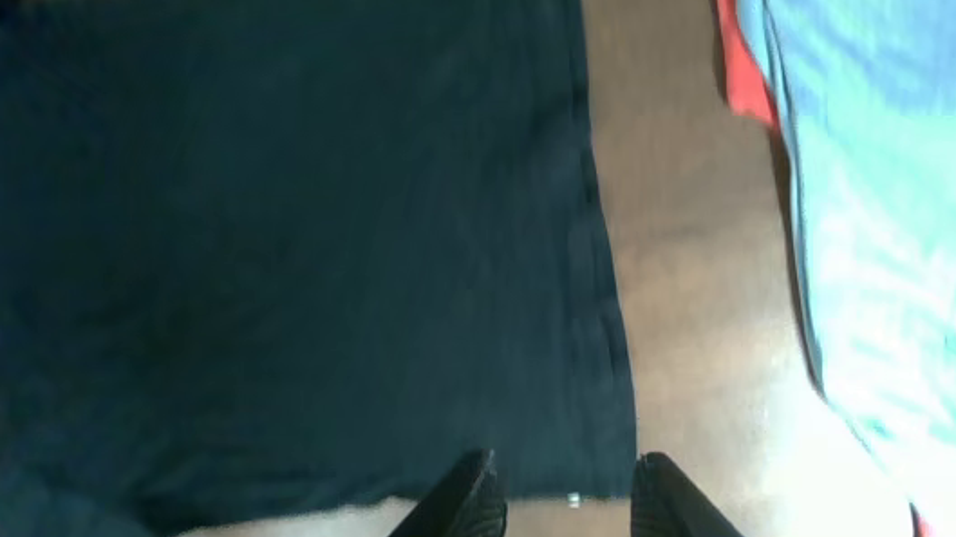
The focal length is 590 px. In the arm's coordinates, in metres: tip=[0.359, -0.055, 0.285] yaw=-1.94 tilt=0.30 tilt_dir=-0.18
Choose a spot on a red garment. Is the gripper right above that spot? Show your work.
Red garment: pixel (750, 98)
Where the gripper would land: (590, 260)
Error right in the image: about 0.096 m
Error up in the image: about 0.101 m
Image right, in the arm's axes = (cos(yaw), sin(yaw)) = (cos(-1.94), sin(-1.94)) = (-0.361, -0.933)
Image up, in the arm's axes = (-sin(yaw), cos(yaw)) = (0.933, -0.361)
Move = error right * image right + error up * image up = 0.096 * (-0.361, -0.933) + 0.101 * (0.933, -0.361) = (0.060, -0.126) m
New position = tip + move = (0.359, -0.055) + (0.060, -0.126) = (0.419, -0.181) m
Distance to move = sqrt(0.060^2 + (-0.126)^2) = 0.140 m
Lined up (within 0.02 m)? 0.140 >= 0.02, so no
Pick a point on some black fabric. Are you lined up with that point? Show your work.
Black fabric: pixel (304, 310)
Where the gripper would land: (590, 260)
Error right in the image: about -0.198 m
Error up in the image: about -0.038 m
Image right, in the arm's axes = (cos(yaw), sin(yaw)) = (cos(-1.94), sin(-1.94)) = (-0.361, -0.933)
Image up, in the arm's axes = (-sin(yaw), cos(yaw)) = (0.933, -0.361)
Move = error right * image right + error up * image up = -0.198 * (-0.361, -0.933) + (-0.038) * (0.933, -0.361) = (0.036, 0.198) m
New position = tip + move = (0.359, -0.055) + (0.036, 0.198) = (0.395, 0.143) m
Distance to move = sqrt(0.036^2 + 0.198^2) = 0.201 m
Lined up (within 0.02 m)? 0.201 >= 0.02, so no
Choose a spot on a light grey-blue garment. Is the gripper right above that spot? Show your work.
Light grey-blue garment: pixel (951, 51)
Where the gripper would land: (590, 260)
Error right in the image: about 0.204 m
Error up in the image: about 0.125 m
Image right, in the arm's axes = (cos(yaw), sin(yaw)) = (cos(-1.94), sin(-1.94)) = (-0.361, -0.933)
Image up, in the arm's axes = (-sin(yaw), cos(yaw)) = (0.933, -0.361)
Move = error right * image right + error up * image up = 0.204 * (-0.361, -0.933) + 0.125 * (0.933, -0.361) = (0.043, -0.235) m
New position = tip + move = (0.359, -0.055) + (0.043, -0.235) = (0.402, -0.290) m
Distance to move = sqrt(0.043^2 + (-0.235)^2) = 0.239 m
Lined up (within 0.02 m)? 0.239 >= 0.02, so no
